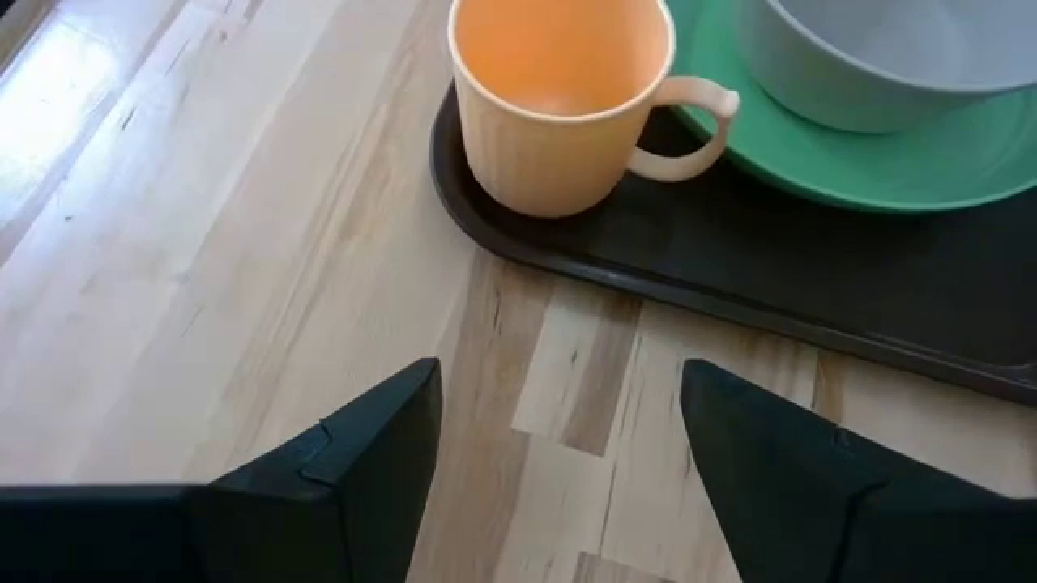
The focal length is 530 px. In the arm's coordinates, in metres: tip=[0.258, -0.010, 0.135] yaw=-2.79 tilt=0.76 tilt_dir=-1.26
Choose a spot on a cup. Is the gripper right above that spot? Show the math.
Cup: pixel (563, 63)
Going straight down, the gripper lands at: (537, 461)
Gap right in the picture ≈ 0.012 m
Gap up in the picture ≈ 0.180 m
Picture right, in the arm's axes = (cos(yaw), sin(yaw)) = (cos(-2.79), sin(-2.79)) = (-0.939, -0.344)
Picture up, in the arm's axes = (-sin(yaw), cos(yaw)) = (0.344, -0.939)
Move = gap right × picture right + gap up × picture up = 0.012 × (-0.939, -0.344) + 0.180 × (0.344, -0.939) = (0.051, -0.173) m
Target = tip + move = (0.258, -0.010) + (0.051, -0.173) = (0.309, -0.183) m
Length of the move = √(0.051² + (-0.173)²) = 0.180 m
Lined up (within 0.02 m)? 0.180 ≥ 0.02, so no
